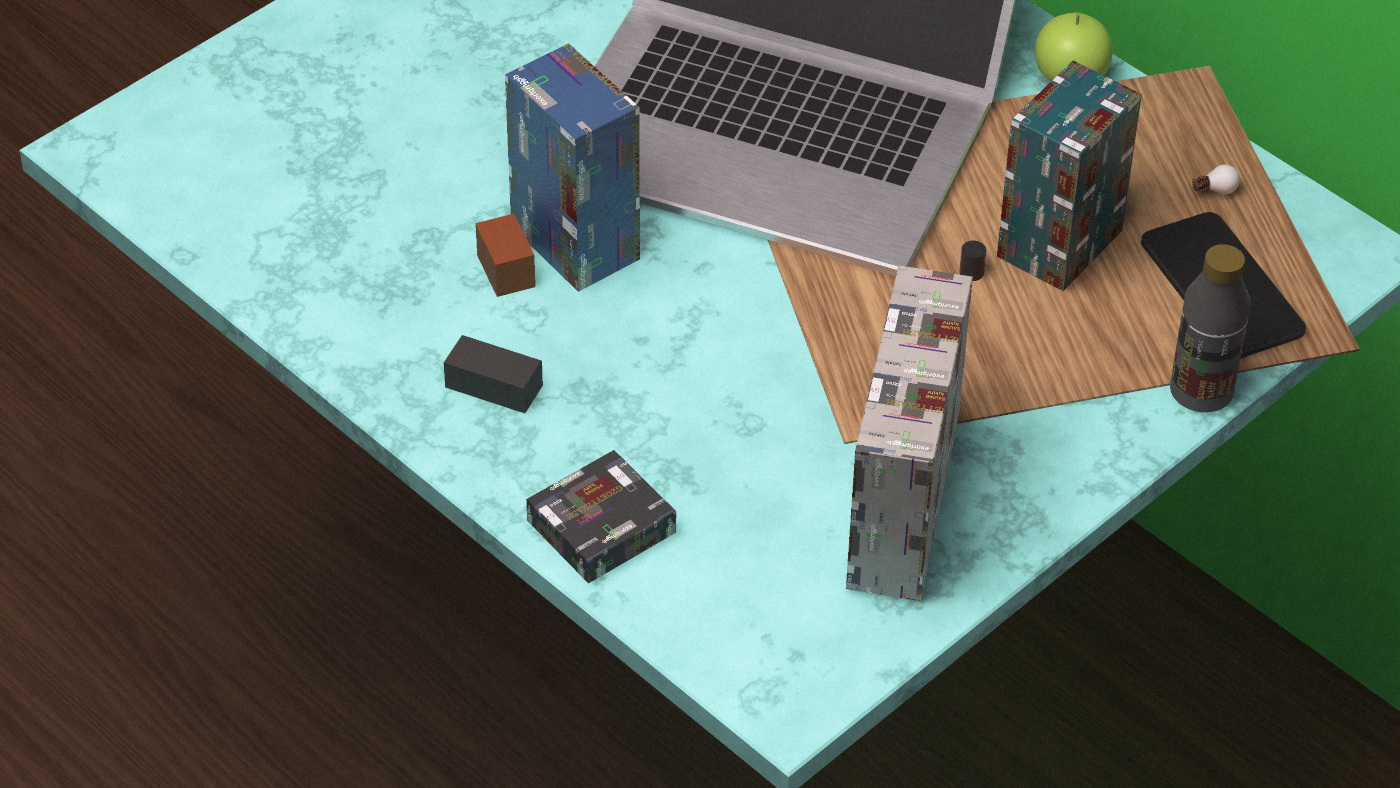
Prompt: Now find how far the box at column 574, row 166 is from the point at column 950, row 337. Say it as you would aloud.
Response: thirty-five centimetres

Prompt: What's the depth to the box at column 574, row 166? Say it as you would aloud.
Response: two hundred sixty-five centimetres

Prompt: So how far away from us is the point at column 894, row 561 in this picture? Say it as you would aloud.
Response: two hundred fifty-one centimetres

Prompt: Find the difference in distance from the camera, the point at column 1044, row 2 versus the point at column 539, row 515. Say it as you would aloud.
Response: eighty-two centimetres

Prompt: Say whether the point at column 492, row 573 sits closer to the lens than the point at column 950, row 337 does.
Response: no

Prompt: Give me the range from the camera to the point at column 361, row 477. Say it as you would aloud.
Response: three hundred seventy-seven centimetres

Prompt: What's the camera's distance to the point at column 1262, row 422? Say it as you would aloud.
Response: three hundred forty-eight centimetres

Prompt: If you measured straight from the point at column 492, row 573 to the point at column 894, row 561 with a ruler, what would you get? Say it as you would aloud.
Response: one hundred twenty-three centimetres

